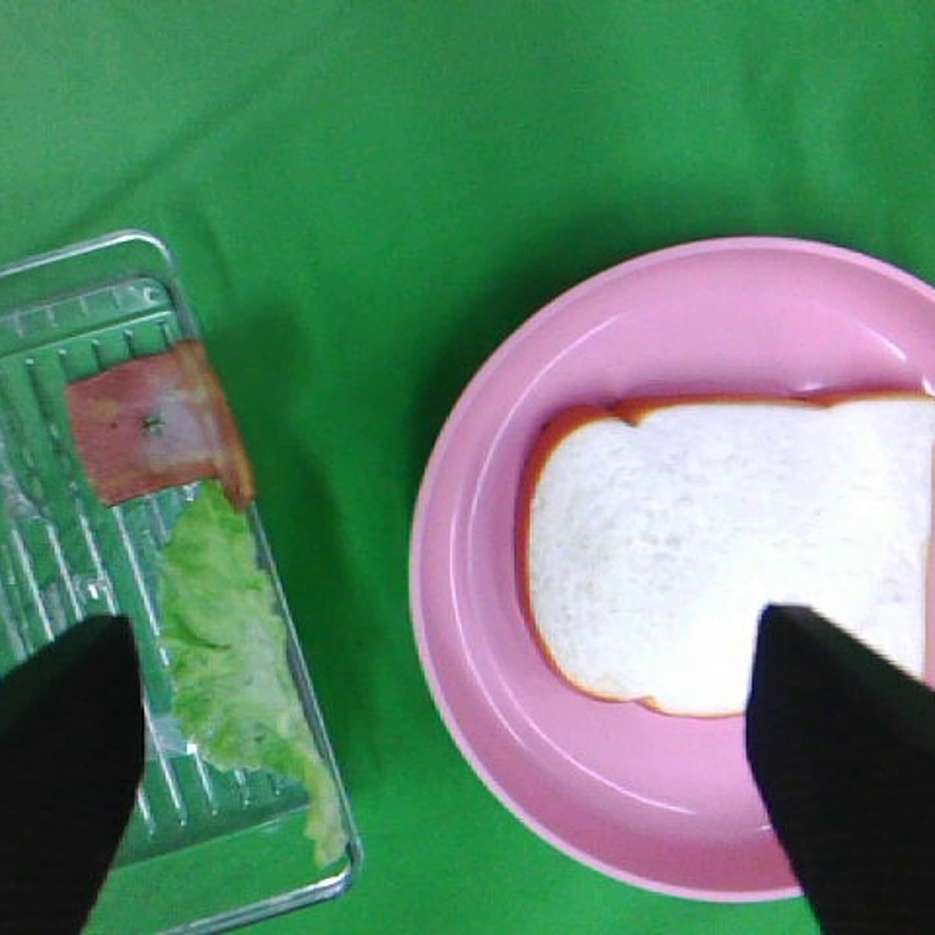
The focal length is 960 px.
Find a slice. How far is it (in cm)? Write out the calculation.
Pixel: (676, 517)
Opposite edges: (519, 561), (928, 552)
Span in the image = √((928 − 519)² + (561 − 552)²) = 409 px
True span ≈ 13.1 cm
Distance from the camera = focal length × true span / span in the image = 960 × 13.1 / 409 = 30.7 cm
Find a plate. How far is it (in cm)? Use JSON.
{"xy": [647, 793], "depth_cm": 32.1}
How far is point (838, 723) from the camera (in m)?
0.098
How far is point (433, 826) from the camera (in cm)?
33.1
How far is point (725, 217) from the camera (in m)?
0.322
